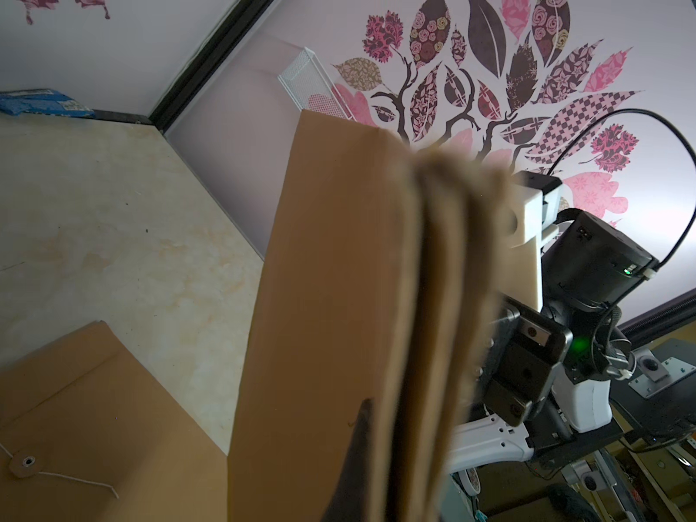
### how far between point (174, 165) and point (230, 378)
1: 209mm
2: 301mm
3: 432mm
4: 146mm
3

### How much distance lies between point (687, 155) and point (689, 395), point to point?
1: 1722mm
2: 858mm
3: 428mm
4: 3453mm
3

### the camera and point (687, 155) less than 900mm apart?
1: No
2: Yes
2

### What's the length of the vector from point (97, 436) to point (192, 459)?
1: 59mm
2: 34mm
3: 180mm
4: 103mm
4

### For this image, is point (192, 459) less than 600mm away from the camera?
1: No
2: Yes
2

